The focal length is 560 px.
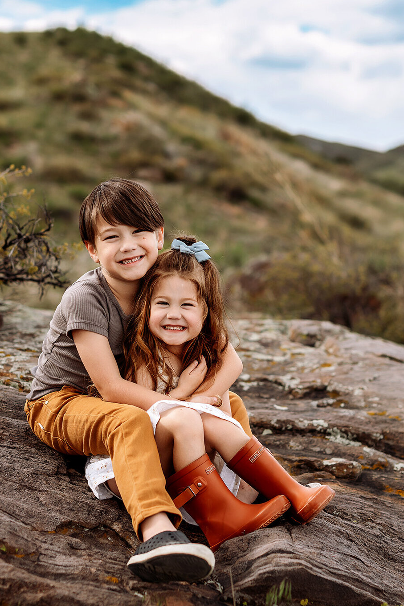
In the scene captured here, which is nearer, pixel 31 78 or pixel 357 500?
pixel 357 500

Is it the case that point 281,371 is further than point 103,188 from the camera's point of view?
Yes

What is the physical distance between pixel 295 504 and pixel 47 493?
103 cm

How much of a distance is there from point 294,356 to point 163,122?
2008cm

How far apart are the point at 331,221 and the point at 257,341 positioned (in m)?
4.25

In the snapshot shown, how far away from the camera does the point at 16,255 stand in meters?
3.98

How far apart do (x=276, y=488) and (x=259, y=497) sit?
0.62ft

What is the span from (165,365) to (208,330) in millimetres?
292

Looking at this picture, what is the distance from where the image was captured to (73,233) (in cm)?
1223

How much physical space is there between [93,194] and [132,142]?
18098 millimetres

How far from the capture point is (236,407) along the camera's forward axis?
2.93m

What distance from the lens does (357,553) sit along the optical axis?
7.75 ft

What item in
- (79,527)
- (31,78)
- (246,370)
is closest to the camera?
(79,527)

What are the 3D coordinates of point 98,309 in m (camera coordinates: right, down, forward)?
(-0.49, 0.03, 2.65)

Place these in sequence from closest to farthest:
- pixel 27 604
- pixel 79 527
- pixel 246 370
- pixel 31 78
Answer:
pixel 27 604 → pixel 79 527 → pixel 246 370 → pixel 31 78

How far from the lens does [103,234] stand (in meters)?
2.70

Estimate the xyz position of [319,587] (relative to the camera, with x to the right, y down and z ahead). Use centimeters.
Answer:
(43, 102, 210)

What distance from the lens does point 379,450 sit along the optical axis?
3.40 metres

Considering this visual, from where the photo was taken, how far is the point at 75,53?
102ft

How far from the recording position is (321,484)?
2623mm

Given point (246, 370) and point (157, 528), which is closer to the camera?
point (157, 528)

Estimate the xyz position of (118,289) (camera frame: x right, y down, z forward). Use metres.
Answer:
(-0.41, -0.07, 2.80)

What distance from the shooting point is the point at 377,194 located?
23077mm
